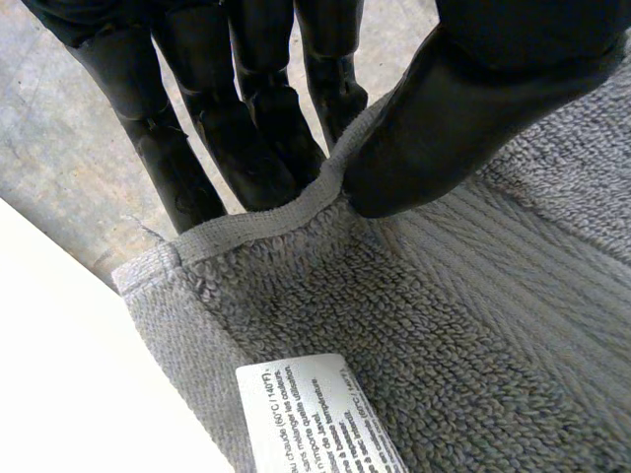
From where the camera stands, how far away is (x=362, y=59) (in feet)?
1.717

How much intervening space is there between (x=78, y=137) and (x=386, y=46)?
419 mm

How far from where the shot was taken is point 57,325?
0.397 meters

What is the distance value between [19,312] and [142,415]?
0.157m

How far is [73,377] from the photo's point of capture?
0.366m

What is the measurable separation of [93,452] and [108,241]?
0.928ft

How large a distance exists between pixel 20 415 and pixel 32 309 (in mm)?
120

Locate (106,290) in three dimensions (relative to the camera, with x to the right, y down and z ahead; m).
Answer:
(-0.281, 0.068, 0.517)

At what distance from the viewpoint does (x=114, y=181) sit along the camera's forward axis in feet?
1.655

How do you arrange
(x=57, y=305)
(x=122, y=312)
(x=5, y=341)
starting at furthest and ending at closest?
1. (x=122, y=312)
2. (x=57, y=305)
3. (x=5, y=341)

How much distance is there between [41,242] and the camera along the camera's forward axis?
47.3 cm

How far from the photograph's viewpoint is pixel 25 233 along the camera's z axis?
0.458m

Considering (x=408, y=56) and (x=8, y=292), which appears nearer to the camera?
(x=8, y=292)

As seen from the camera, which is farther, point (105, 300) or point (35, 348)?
point (105, 300)

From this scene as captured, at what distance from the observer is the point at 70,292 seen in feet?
1.484

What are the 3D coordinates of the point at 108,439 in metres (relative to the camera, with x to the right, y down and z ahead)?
(-0.189, 0.182, 0.349)

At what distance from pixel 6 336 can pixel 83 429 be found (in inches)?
4.20

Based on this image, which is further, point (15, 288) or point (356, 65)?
point (356, 65)

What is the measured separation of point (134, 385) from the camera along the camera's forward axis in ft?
1.399

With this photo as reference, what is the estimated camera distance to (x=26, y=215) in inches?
19.39

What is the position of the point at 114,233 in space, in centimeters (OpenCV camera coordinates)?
(-27.4, -0.9, 52.4)

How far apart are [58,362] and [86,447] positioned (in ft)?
0.290

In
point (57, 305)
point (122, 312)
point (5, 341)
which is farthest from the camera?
point (122, 312)
